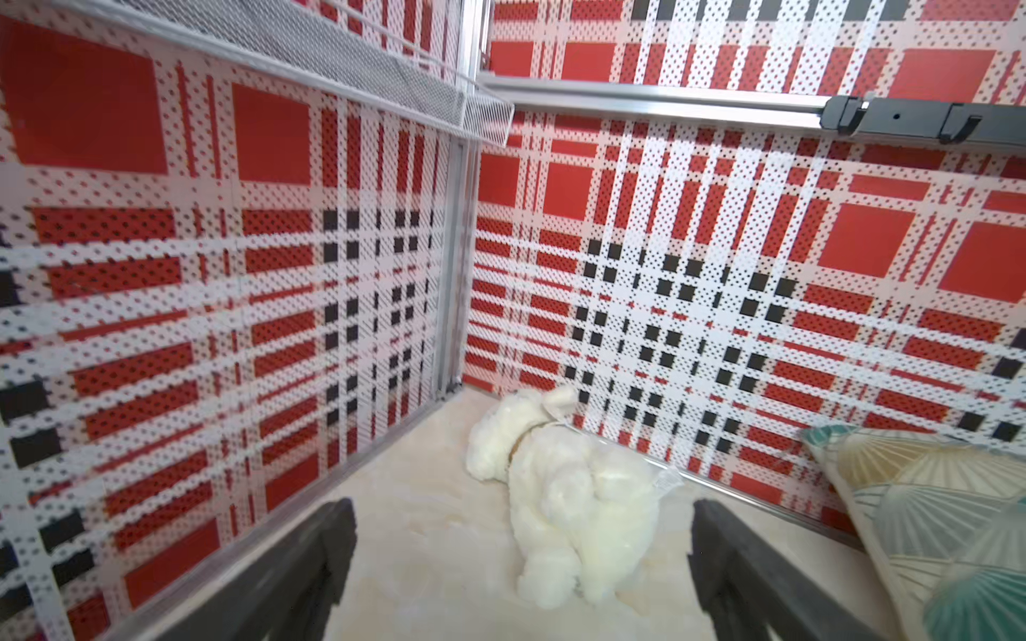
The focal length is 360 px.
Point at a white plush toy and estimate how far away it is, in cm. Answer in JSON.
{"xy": [565, 489], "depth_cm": 30.3}
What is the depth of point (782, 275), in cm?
44.3
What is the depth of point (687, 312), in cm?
50.2
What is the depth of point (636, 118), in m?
0.452
